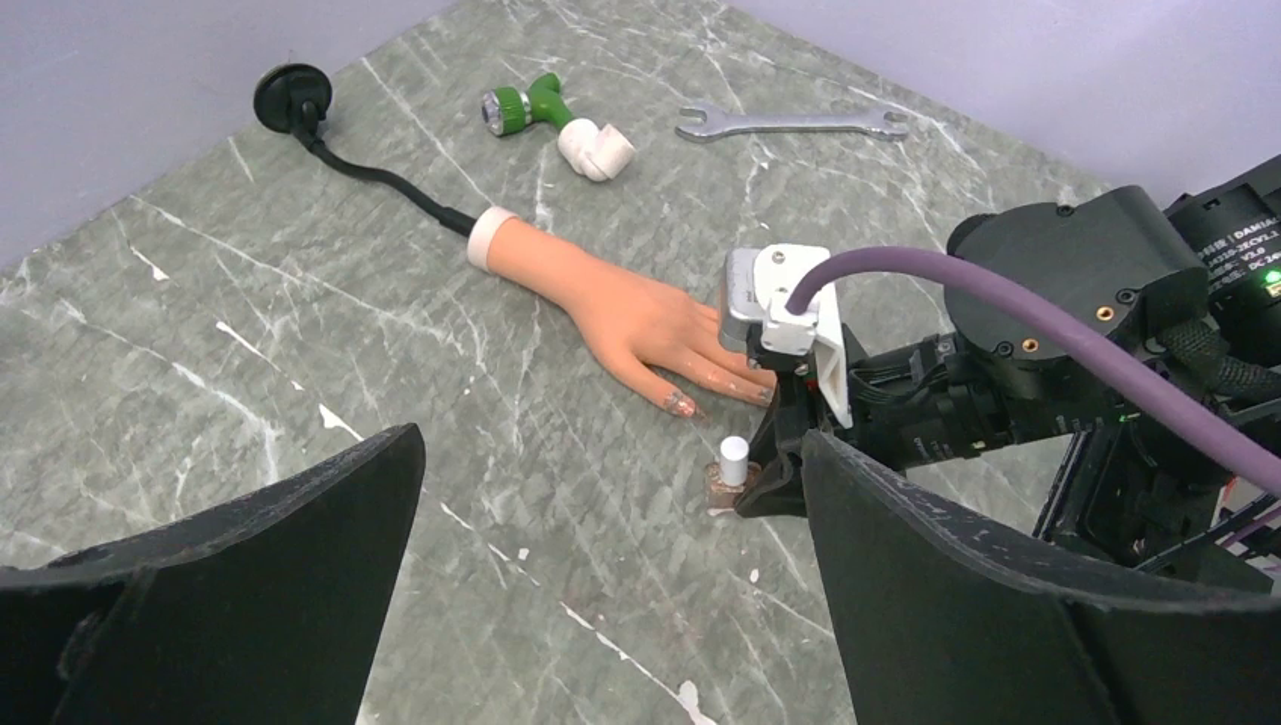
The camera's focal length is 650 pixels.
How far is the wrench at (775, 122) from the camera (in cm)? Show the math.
Actual span ≈ 19.6 cm
Edges: (701, 122), (899, 122)
Span in the image = 899 − 701 = 198 px
Distance from the camera = focal length × actual span / span in the image = 650 × 19.6 / 198 = 64.3 cm
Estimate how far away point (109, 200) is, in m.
0.520
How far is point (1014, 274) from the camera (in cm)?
21.4
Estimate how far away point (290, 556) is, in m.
0.094
